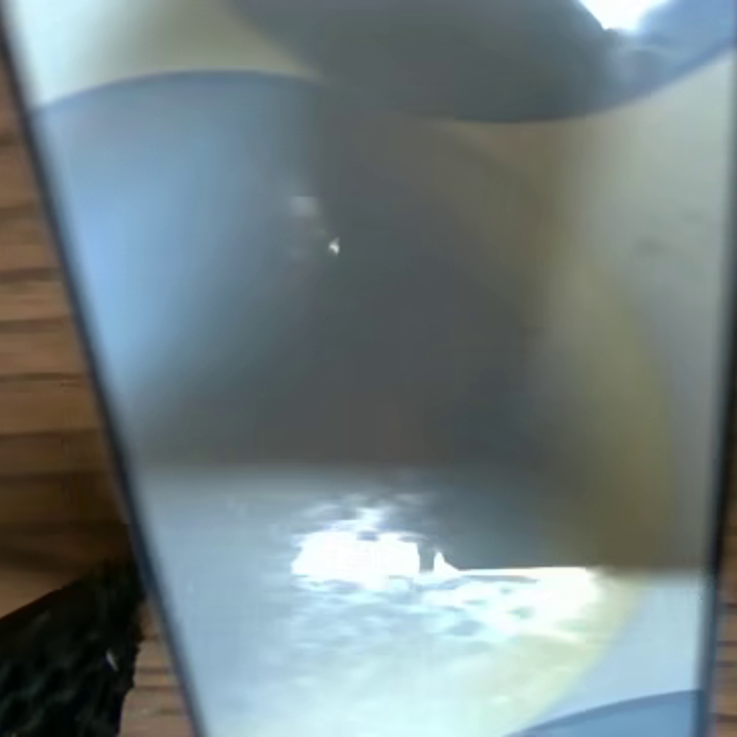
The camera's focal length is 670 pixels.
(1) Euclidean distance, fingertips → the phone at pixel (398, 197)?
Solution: 0.057 m
